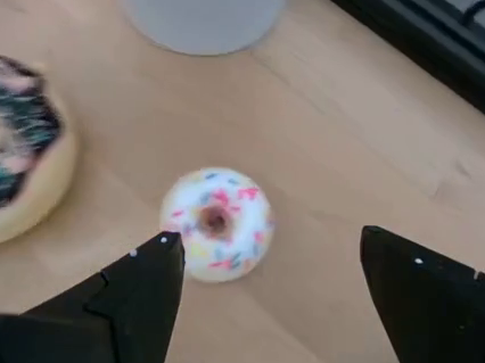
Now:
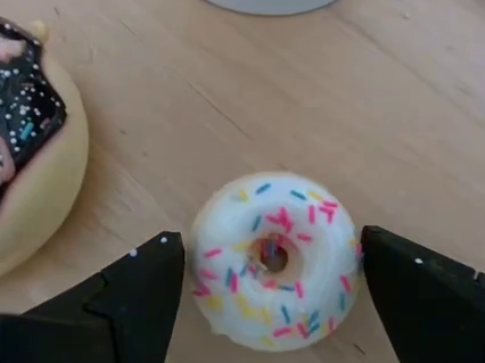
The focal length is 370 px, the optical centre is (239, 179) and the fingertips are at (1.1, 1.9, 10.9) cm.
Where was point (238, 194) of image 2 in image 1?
[192, 179]
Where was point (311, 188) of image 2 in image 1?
[241, 178]
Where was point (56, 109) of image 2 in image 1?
[59, 123]
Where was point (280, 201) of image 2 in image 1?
[220, 186]
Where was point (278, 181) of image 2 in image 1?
[218, 173]
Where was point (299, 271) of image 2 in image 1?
[230, 228]
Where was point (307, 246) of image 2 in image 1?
[236, 214]
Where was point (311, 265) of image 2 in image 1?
[238, 225]
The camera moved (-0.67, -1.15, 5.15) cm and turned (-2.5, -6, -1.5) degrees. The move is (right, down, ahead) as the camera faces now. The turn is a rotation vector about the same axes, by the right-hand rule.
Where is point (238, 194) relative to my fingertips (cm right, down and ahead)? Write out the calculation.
In image 1: (192, 179)
Lens distortion: small
Corrected for the turn = (192, 179) rotated by (2.5, 6, 1.5) degrees = (231, 162)
Disparity in y = 162 - 194 = -32 px
Pixels from centre = 162 - 179 = -17 px
Depth = (focal length × move down - pixels from centre × move ahead) / disparity = (370 × (-1.15) - (-17) × 5.15) / (-32) = (-425.5 - (-87.55)) / (-32) = -337.95 / (-32) = 10.6 cm
Right of the camera = (x - centre x) × depth / focal length = (238 - 239) × 10.6 / 370 = 0.0 cm
Down from the camera = (y - centre y) × depth / focal length = (194 - 179) × 10.6 / 370 = 0.4 cm
Offset = (right, down, depth) - fingertips = (0.0, 0.4, 10.6) - (1.1, 1.9, 10.9) = (-1.1, -1.5, -0.3) cm
Between the fingers? maybe
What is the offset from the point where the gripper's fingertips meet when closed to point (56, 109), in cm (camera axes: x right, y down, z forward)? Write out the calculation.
In image 1: (59, 123)
Lens distortion: small
Corrected for the turn = (59, 123) rotated by (2.5, 6, 1.5) degrees = (105, 105)
Disparity in x = 105 - 56 = 49 px
Pixels from centre = 105 - 239 = -134 px
Depth = (focal length × move right - pixels from centre × move ahead) / disparity = (370 × (-0.67) - (-134) × 5.15) / 49 = (-247.9 - (-690.1)) / 49 = 442.2 / 49 = 9.0 cm
Right of the camera = (x - centre x) × depth / focal length = (56 - 239) × 9.0 / 370 = -4.5 cm
Down from the camera = (y - centre y) × depth / focal length = (109 - 179) × 9.0 / 370 = -1.7 cm
Offset = (right, down, depth) - fingertips = (-4.5, -1.7, 9.0) - (1.1, 1.9, 10.9) = (-5.6, -3.6, -1.9) cm
Between the fingers? no
